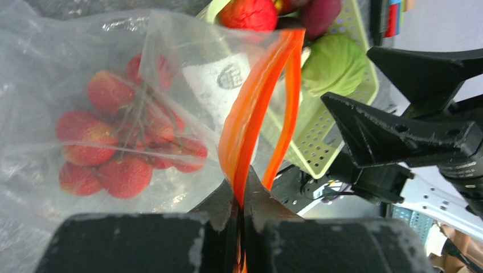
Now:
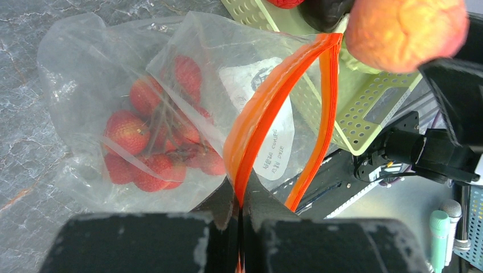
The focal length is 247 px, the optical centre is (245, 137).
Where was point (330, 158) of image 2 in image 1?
[280, 175]
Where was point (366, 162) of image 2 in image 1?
[312, 181]
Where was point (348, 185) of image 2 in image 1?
[294, 202]
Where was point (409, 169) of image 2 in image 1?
[347, 189]
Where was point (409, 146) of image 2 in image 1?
[351, 168]
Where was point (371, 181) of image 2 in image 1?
[315, 198]
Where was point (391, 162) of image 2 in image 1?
[333, 181]
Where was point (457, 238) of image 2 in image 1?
hidden
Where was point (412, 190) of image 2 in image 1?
[348, 208]
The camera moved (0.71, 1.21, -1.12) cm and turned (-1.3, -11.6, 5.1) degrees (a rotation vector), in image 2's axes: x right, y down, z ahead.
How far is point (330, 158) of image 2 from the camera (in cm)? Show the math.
Same point in image 1: (280, 175)
Lens distortion: small
Without the rotation = (280, 175) rotated by (1.3, 11.6, -5.1) degrees = (336, 165)
Shift in y = 165 − 158 = 7 px, too small to triangulate
Estimated depth ≈ 44.7 cm
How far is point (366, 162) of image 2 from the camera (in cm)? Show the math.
Same point in image 1: (312, 181)
Lens distortion: small
Without the rotation = (312, 181) rotated by (1.3, 11.6, -5.1) degrees = (373, 170)
Shift in y = 170 − 162 = 8 px, too small to triangulate
Estimated depth ≈ 48.0 cm
